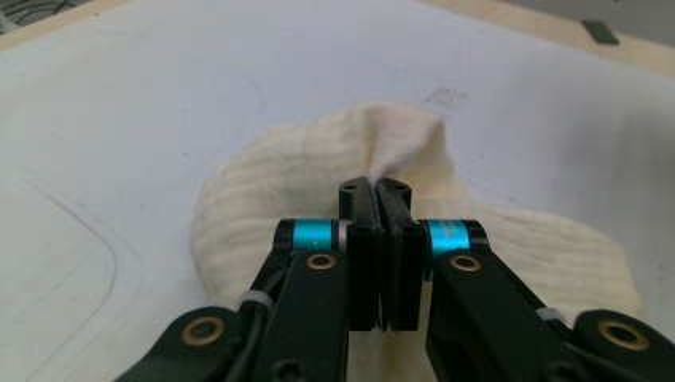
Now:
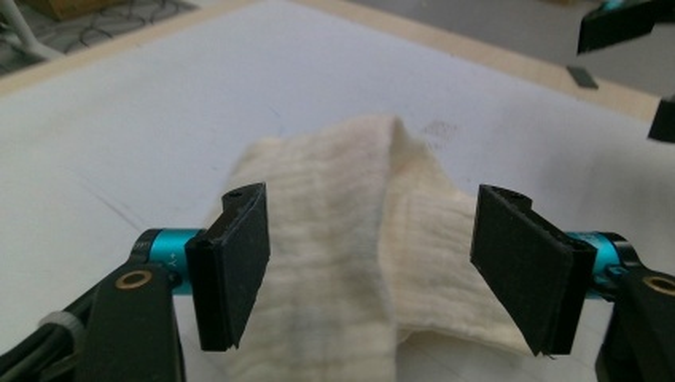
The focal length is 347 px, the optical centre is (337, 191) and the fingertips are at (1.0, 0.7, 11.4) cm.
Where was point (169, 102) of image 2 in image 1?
[133, 79]
